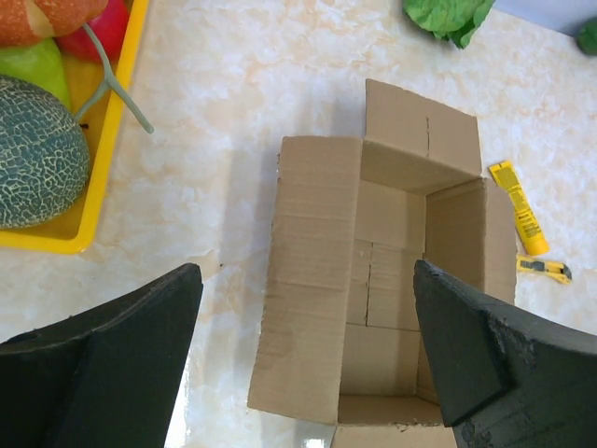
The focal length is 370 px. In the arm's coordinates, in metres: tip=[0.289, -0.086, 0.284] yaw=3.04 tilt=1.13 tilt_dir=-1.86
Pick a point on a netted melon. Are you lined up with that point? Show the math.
Netted melon: pixel (36, 154)
Where the gripper would land if it went straight down: (217, 293)
Offset right in the image ≈ -0.148 m
Offset up in the image ≈ 0.091 m
Image right, in the arm's axes = (cos(yaw), sin(yaw)) = (cos(3.04), sin(3.04)) = (-0.995, 0.101)
Image up, in the arm's axes = (-sin(yaw), cos(yaw)) = (-0.101, -0.995)
Move = offset right * image right + offset up * image up = -0.148 * (-0.995, 0.101) + 0.091 * (-0.101, -0.995) = (0.138, -0.105) m
Goal = tip + move = (0.289, -0.086) + (0.138, -0.105) = (0.427, -0.191) m
Length of the move = sqrt(0.138^2 + (-0.105)^2) = 0.173 m
Lined up (within 0.02 m)? 0.173 >= 0.02, so no
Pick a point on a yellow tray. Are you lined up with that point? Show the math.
Yellow tray: pixel (115, 131)
Where the gripper would land if it went straight down: (217, 293)
Offset right in the image ≈ -0.108 m
Offset up in the image ≈ 0.140 m
Image right, in the arm's axes = (cos(yaw), sin(yaw)) = (cos(3.04), sin(3.04)) = (-0.995, 0.101)
Image up, in the arm's axes = (-sin(yaw), cos(yaw)) = (-0.101, -0.995)
Move = offset right * image right + offset up * image up = -0.108 * (-0.995, 0.101) + 0.140 * (-0.101, -0.995) = (0.093, -0.150) m
Goal = tip + move = (0.289, -0.086) + (0.093, -0.150) = (0.382, -0.236) m
Length of the move = sqrt(0.093^2 + (-0.150)^2) = 0.176 m
Lined up (within 0.02 m)? 0.176 >= 0.02, so no
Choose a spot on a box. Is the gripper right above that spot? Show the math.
Box: pixel (373, 281)
Where the gripper would land if it went straight down: (217, 293)
Offset right in the image ≈ 0.191 m
Offset up in the image ≈ 0.018 m
Image right, in the arm's axes = (cos(yaw), sin(yaw)) = (cos(3.04), sin(3.04)) = (-0.995, 0.101)
Image up, in the arm's axes = (-sin(yaw), cos(yaw)) = (-0.101, -0.995)
Move = offset right * image right + offset up * image up = 0.191 * (-0.995, 0.101) + 0.018 * (-0.101, -0.995) = (-0.192, 0.001) m
Goal = tip + move = (0.289, -0.086) + (-0.192, 0.001) = (0.097, -0.085) m
Length of the move = sqrt((-0.192)^2 + 0.001^2) = 0.192 m
Lined up (within 0.02 m)? 0.192 >= 0.02, so no
